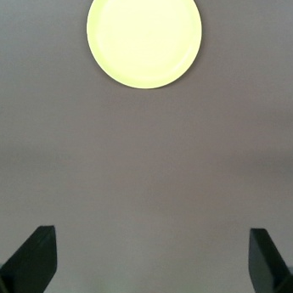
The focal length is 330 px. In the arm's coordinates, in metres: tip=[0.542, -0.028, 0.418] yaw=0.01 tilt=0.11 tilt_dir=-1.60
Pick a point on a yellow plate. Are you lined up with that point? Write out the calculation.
Yellow plate: pixel (144, 29)
Spot straight below the gripper: (170, 98)
Error right in the image: about -0.040 m
Error up in the image: about 0.116 m
Image right, in the arm's axes = (cos(yaw), sin(yaw)) = (cos(0.01), sin(0.01)) = (1.000, 0.010)
Image up, in the arm's axes = (-sin(yaw), cos(yaw)) = (-0.010, 1.000)
Move = error right * image right + error up * image up = -0.040 * (1.000, 0.010) + 0.116 * (-0.010, 1.000) = (-0.041, 0.116) m
Goal = tip + move = (0.542, -0.028) + (-0.041, 0.116) = (0.501, 0.088) m
Length of the move = sqrt((-0.041)^2 + 0.116^2) = 0.123 m
Lined up (within 0.02 m)? 0.123 >= 0.02, so no
